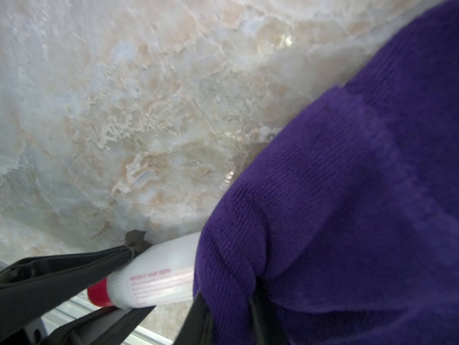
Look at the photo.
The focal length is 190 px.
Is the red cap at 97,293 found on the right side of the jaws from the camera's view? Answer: no
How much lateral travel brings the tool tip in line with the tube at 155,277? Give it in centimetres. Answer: 4.9cm left
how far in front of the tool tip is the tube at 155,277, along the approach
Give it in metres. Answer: 0.014m
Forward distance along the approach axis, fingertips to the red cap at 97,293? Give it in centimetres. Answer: 1.7cm
